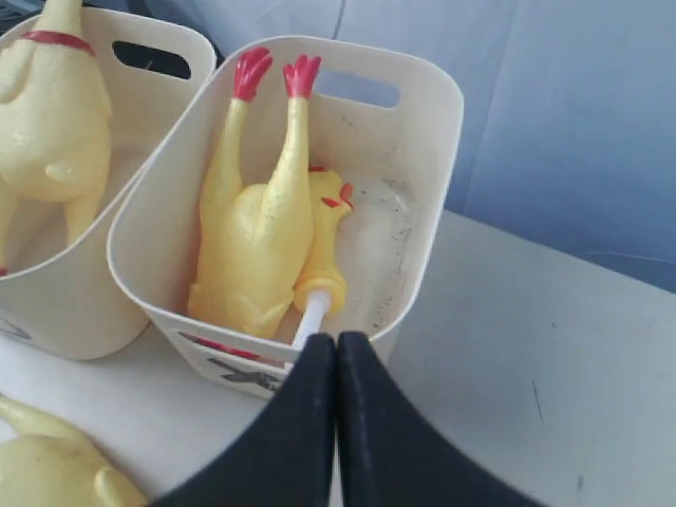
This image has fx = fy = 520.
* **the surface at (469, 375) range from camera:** 39.0 centimeters
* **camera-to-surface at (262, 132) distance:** 39.6 centimeters
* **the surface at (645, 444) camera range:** 35.9 centimeters
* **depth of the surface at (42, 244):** 45.1 centimeters
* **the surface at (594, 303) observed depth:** 42.1 centimeters
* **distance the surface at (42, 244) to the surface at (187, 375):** 18.0 centimeters
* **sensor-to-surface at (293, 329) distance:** 39.6 centimeters
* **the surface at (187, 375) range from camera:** 39.4 centimeters
